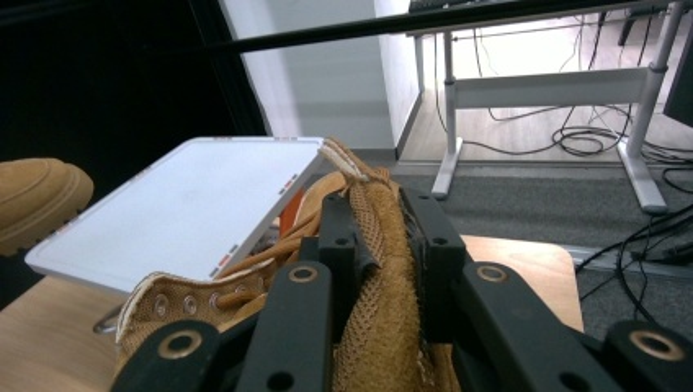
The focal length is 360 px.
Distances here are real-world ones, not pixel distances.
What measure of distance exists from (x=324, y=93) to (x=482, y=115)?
0.965 meters

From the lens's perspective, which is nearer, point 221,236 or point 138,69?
point 221,236

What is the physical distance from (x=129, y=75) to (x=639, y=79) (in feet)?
6.399

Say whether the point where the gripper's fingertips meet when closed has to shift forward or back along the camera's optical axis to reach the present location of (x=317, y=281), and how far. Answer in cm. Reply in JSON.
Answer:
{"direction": "back", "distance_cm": 4.0}

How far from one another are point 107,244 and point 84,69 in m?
1.192

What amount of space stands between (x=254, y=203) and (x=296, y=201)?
0.057m

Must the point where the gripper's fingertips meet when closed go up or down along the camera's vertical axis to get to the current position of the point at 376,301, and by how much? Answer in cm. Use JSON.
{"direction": "down", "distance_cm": 1.8}

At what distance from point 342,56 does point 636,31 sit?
2258mm

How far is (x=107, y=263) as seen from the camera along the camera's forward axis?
1.062ft

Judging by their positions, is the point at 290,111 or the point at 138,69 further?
the point at 290,111

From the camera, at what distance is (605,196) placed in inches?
54.46

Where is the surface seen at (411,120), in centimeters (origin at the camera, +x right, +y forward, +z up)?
(39.1, 212.2, 45.0)

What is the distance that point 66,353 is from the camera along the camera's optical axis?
46.7 centimetres

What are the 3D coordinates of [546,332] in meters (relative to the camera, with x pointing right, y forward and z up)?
(0.033, 0.058, -0.023)

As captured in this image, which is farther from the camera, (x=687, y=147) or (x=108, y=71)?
(x=687, y=147)

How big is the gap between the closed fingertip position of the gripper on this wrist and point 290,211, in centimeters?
27.0

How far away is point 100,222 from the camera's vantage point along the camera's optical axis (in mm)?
387

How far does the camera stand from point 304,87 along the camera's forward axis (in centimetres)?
181.8

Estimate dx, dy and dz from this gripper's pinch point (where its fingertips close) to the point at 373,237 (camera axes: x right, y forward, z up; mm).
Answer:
(-1, -18, -5)

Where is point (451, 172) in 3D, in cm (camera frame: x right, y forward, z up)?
(49.6, 165.8, 10.7)

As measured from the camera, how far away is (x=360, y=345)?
7.5 centimetres

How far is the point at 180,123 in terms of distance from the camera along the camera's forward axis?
150.6 cm

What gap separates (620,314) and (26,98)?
1882 mm

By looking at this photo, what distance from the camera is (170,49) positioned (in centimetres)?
130.1

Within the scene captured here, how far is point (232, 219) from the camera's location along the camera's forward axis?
0.340 meters

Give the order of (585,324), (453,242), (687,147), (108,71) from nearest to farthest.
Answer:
(453,242), (585,324), (108,71), (687,147)

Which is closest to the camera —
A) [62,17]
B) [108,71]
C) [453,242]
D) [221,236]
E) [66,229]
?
[453,242]
